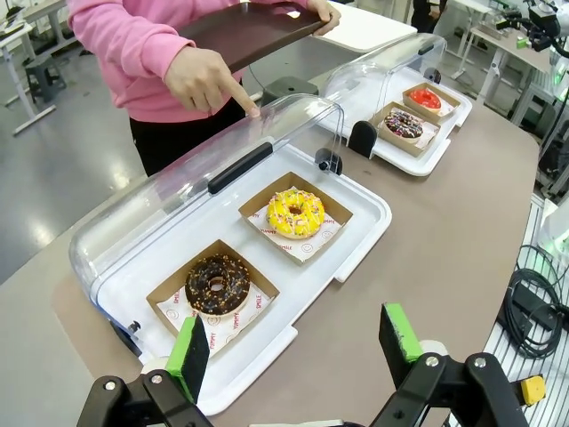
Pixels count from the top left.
Q1. How much distance separates the camera from the surface at 410,96 (metres)? Format: JSON
A1. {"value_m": 0.784}

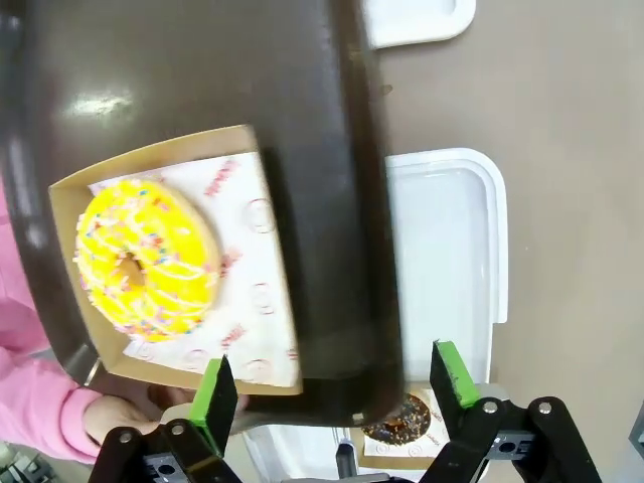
Q2. How much distance separates the camera from the surface at 446,248 (metres)? Format: JSON
A2. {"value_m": 0.356}

